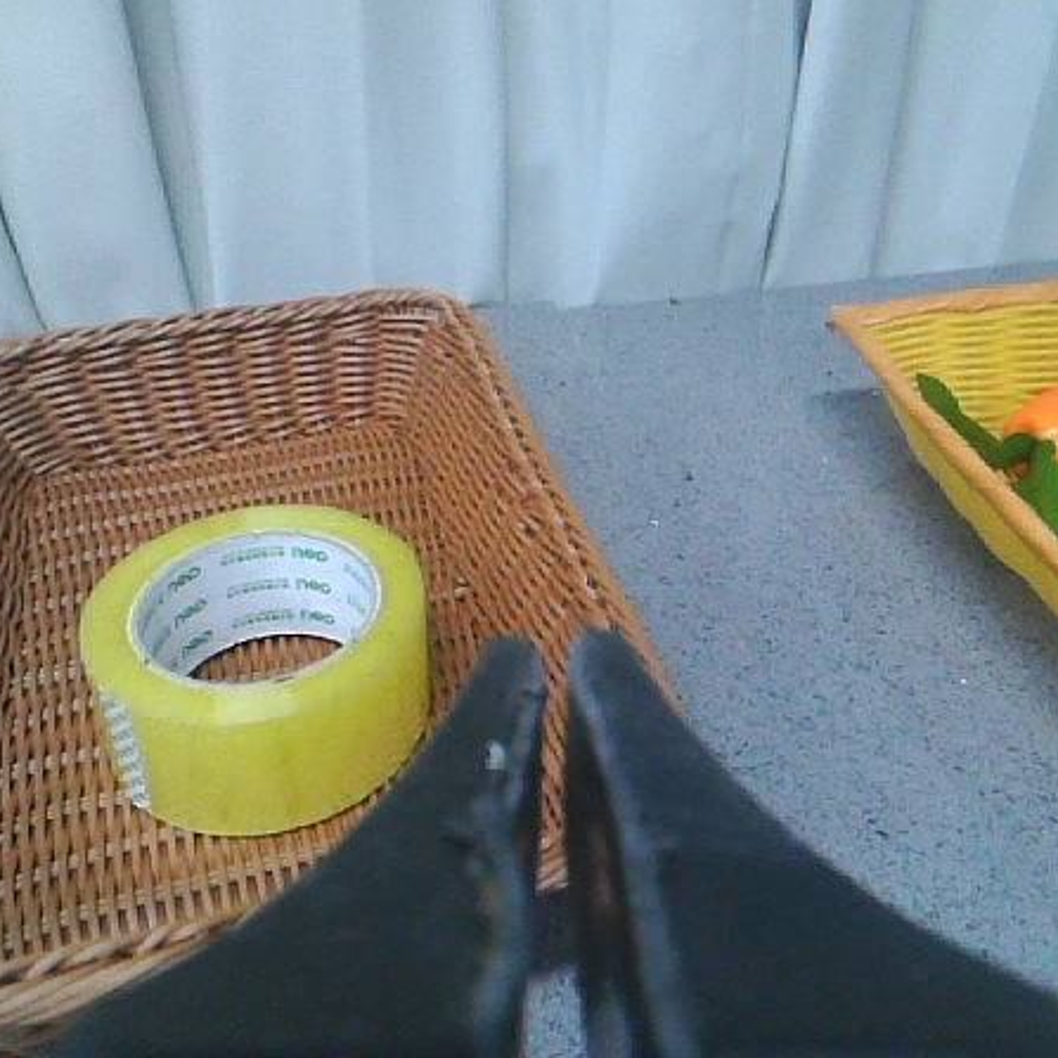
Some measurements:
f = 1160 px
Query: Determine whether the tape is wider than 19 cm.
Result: No.
